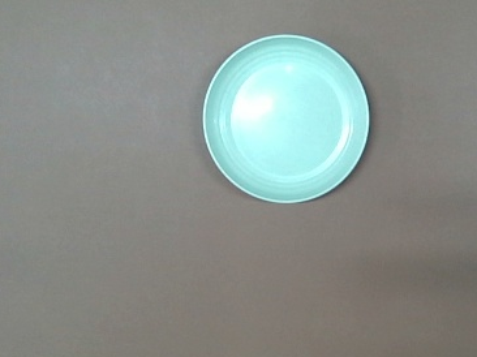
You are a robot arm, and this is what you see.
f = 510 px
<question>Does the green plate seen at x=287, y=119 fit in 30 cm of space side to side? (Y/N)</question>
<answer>Y</answer>
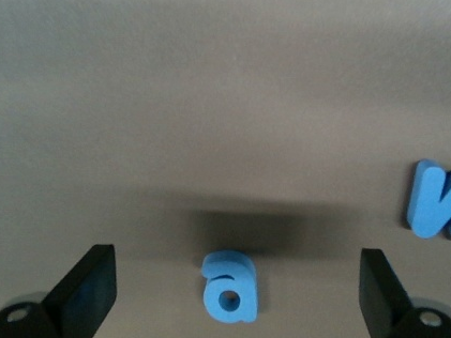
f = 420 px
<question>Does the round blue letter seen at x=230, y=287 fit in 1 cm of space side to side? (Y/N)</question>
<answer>N</answer>
